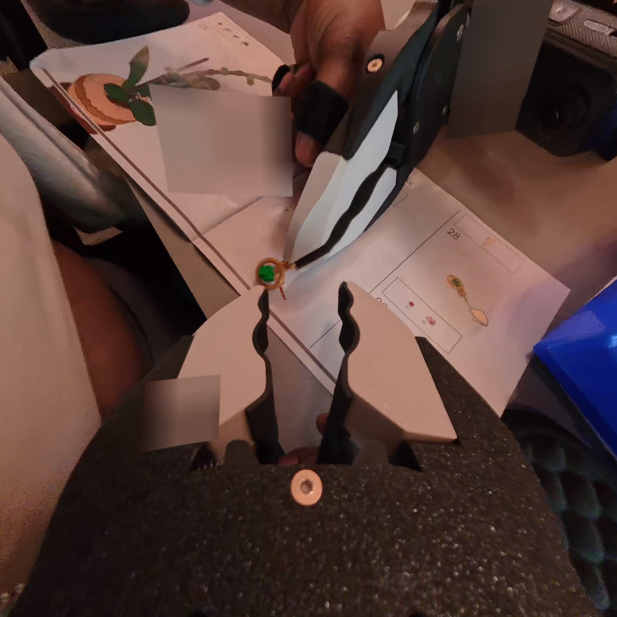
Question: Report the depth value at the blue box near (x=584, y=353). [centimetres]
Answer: 11.5 centimeters

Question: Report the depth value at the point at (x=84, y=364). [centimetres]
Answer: 10.7 centimeters

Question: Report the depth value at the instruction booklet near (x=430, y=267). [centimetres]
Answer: 18.0 centimeters

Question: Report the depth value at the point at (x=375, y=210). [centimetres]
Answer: 16.8 centimeters

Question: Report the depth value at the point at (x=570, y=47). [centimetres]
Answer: 10.6 centimeters

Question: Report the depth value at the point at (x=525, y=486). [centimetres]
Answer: 5.3 centimeters

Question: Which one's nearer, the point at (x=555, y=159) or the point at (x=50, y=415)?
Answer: The point at (x=50, y=415)

